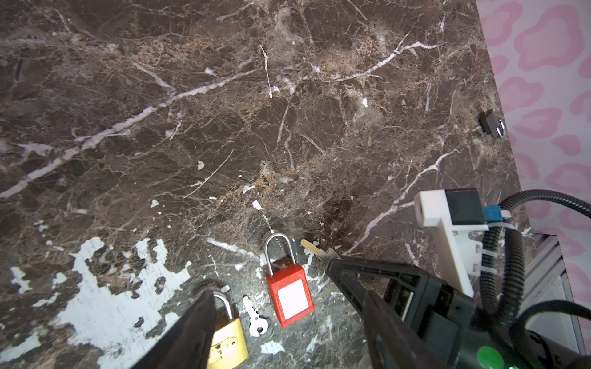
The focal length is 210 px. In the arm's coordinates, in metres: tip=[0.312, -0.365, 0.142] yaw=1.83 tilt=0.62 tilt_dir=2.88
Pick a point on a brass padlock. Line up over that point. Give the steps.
Brass padlock: at (228, 352)
Going straight down, the gripper lands at: (243, 244)
Offset right in the image ≈ -0.014 m
Offset up in the image ≈ -0.089 m
Image right, in the arm's axes = (cos(yaw), sin(yaw)) = (cos(1.83), sin(1.83)) = (-0.256, 0.967)
Image up, in the arm's axes = (-sin(yaw), cos(yaw)) = (-0.967, -0.256)
Move = offset right × image right + offset up × image up = -0.014 × (-0.256, 0.967) + (-0.089) × (-0.967, -0.256) = (0.090, 0.009) m
Goal = tip + move = (0.312, -0.365) + (0.090, 0.009) = (0.402, -0.356) m
Distance to move = √(0.090² + 0.009²) = 0.090 m
Lined up to begin with (within 0.02 m)? 0.090 ≥ 0.02, so no
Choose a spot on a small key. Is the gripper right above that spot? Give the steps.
Small key: at (259, 324)
Going straight down, the gripper lands at: (243, 244)
Offset right in the image ≈ 0.018 m
Offset up in the image ≈ -0.079 m
Image right, in the arm's axes = (cos(yaw), sin(yaw)) = (cos(1.83), sin(1.83)) = (-0.256, 0.967)
Image up, in the arm's axes = (-sin(yaw), cos(yaw)) = (-0.967, -0.256)
Move = offset right × image right + offset up × image up = 0.018 × (-0.256, 0.967) + (-0.079) × (-0.967, -0.256) = (0.072, 0.038) m
Goal = tip + move = (0.312, -0.365) + (0.072, 0.038) = (0.384, -0.327) m
Distance to move = √(0.072² + 0.038²) = 0.081 m
Lined up (within 0.02 m)? 0.081 ≥ 0.02, so no
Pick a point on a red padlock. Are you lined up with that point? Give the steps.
Red padlock: at (288, 282)
Going straight down, the gripper lands at: (243, 244)
Offset right in the image ≈ 0.043 m
Offset up in the image ≈ -0.035 m
Image right, in the arm's axes = (cos(yaw), sin(yaw)) = (cos(1.83), sin(1.83)) = (-0.256, 0.967)
Image up, in the arm's axes = (-sin(yaw), cos(yaw)) = (-0.967, -0.256)
Move = offset right × image right + offset up × image up = 0.043 × (-0.256, 0.967) + (-0.035) × (-0.967, -0.256) = (0.023, 0.051) m
Goal = tip + move = (0.312, -0.365) + (0.023, 0.051) = (0.335, -0.314) m
Distance to move = √(0.023² + 0.051²) = 0.056 m
Lined up (within 0.02 m)? 0.056 ≥ 0.02, so no
